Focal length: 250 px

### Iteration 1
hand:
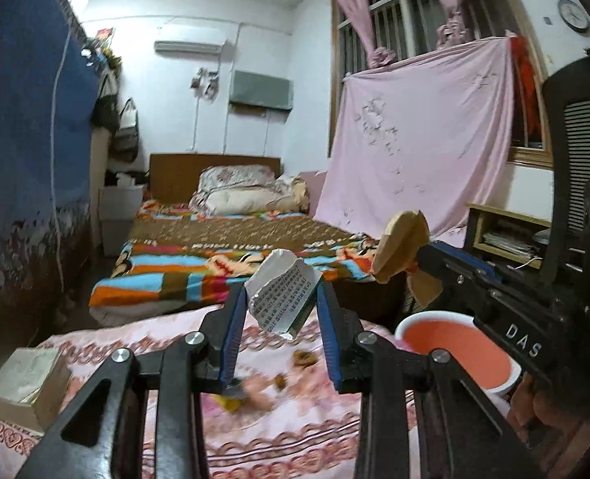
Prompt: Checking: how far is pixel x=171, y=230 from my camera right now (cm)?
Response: It's roughly 134.6cm from the lens.

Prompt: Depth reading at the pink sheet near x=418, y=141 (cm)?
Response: The depth is 126.5cm.

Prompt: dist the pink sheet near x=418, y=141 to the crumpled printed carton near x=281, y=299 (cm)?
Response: That's roughly 149.8cm.

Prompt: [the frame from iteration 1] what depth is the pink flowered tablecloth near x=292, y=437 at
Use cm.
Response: Its depth is about 17.2cm.


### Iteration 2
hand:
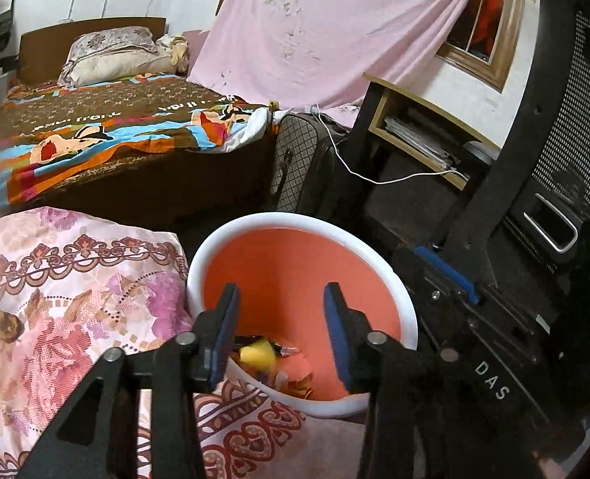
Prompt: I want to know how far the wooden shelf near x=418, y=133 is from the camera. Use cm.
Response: About 57.9cm.

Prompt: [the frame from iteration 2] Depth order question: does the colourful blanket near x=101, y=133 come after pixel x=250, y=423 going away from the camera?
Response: yep

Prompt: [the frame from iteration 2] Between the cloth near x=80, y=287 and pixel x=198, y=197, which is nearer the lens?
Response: The cloth near x=80, y=287, by the look of it.

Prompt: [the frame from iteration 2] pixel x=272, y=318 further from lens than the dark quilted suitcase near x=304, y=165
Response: nope

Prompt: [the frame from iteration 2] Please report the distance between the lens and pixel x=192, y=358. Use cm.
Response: Roughly 6.7cm.

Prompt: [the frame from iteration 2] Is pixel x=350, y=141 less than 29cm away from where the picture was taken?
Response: nope

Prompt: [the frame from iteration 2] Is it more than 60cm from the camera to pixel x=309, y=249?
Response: nope

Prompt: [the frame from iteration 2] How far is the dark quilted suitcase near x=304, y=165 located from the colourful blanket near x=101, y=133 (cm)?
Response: Approximately 67.3cm.

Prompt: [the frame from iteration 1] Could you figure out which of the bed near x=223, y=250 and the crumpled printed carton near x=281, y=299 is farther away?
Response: Looks like the bed.

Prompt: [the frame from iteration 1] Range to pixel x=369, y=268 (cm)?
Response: I'd say 90.1cm.

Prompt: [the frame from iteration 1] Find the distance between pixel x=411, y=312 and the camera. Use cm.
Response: Roughly 95.5cm.

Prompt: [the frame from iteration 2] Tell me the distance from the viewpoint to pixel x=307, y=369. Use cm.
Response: Its depth is about 47.4cm.

